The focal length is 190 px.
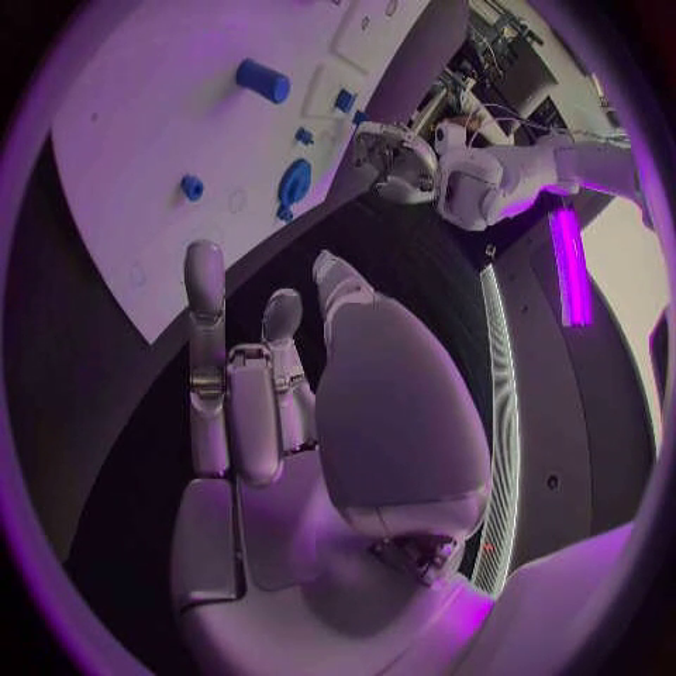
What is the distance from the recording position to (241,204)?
179mm

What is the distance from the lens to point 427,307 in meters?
1.289

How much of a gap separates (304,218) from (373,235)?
3.482 feet

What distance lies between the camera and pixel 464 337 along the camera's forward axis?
4.525 feet

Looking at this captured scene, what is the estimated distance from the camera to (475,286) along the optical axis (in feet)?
6.210

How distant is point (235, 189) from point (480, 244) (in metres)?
2.979

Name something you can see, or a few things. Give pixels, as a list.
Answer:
- board [128,127]

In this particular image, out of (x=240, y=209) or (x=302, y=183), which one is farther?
(x=302, y=183)

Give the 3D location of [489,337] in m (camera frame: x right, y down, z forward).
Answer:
(1.604, -0.007, 1.552)

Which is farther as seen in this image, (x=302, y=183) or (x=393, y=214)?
(x=393, y=214)

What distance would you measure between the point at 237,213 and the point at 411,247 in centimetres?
161.2

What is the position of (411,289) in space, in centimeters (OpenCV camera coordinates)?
(56.9, -28.1, 127.8)

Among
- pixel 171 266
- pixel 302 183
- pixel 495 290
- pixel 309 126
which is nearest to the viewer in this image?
pixel 171 266

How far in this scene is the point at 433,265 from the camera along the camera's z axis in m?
1.544

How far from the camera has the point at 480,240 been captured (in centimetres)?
200.9

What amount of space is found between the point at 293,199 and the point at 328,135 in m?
0.098

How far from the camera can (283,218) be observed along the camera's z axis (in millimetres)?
261

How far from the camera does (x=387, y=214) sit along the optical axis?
1.508 m
